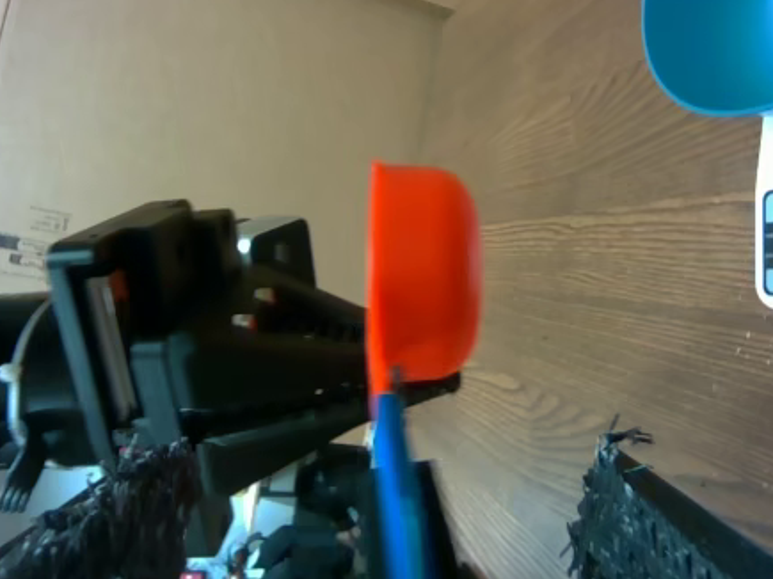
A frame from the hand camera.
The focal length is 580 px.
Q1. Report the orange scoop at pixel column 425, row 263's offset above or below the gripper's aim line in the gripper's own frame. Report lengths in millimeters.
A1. up by 13

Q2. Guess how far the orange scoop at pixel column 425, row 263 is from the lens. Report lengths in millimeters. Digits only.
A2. 139

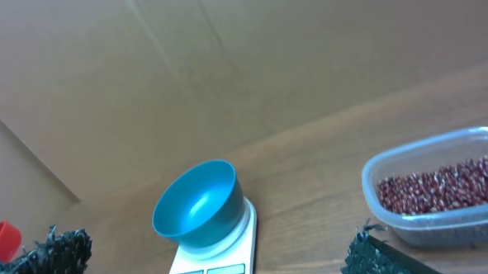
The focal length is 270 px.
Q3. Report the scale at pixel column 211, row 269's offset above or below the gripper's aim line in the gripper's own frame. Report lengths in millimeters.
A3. down by 274

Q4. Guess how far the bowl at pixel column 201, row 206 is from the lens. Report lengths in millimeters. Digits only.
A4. 522

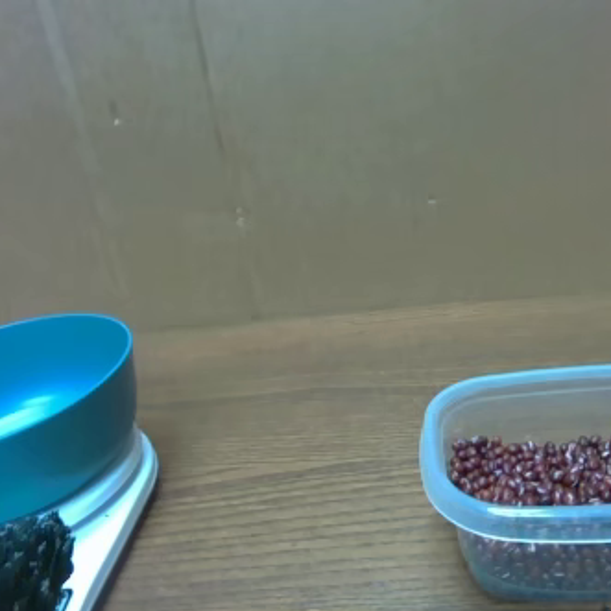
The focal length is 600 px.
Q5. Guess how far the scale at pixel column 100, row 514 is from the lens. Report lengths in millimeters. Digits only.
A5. 353

